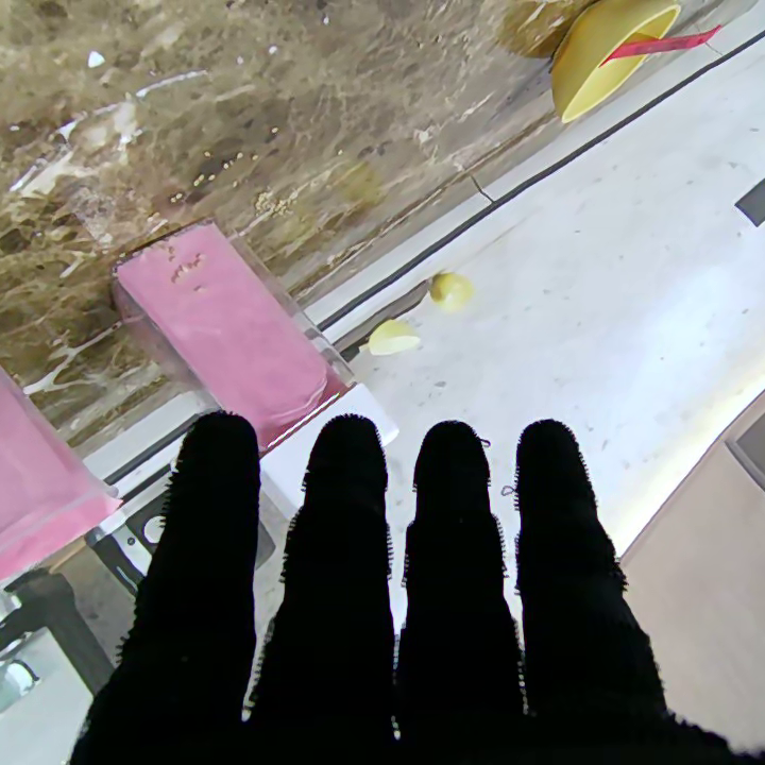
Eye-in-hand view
Point to the yellow bowl. (Use 'N/A' if it's out of view.) -> (600, 41)
What does the pink box at (228, 329) measure lengthwise? (Use 'N/A' if it's out of view.) -> 4.0 inches
